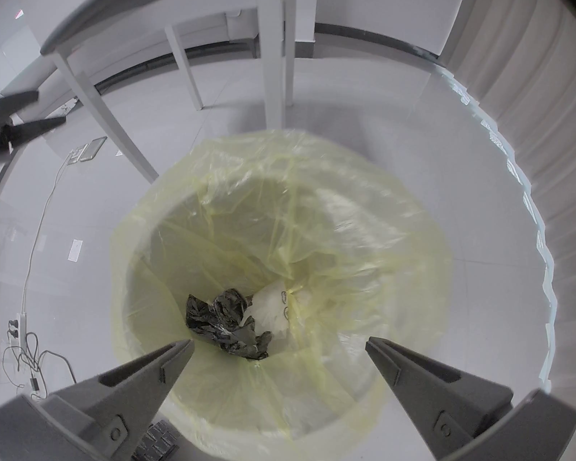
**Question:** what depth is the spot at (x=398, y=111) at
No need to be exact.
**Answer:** 62 cm

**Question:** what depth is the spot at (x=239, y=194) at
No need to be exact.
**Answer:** 16 cm

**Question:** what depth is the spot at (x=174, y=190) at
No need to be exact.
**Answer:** 15 cm

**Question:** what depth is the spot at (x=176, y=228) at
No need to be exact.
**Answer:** 16 cm

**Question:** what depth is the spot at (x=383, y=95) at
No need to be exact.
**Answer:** 67 cm

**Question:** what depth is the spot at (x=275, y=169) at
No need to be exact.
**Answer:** 15 cm

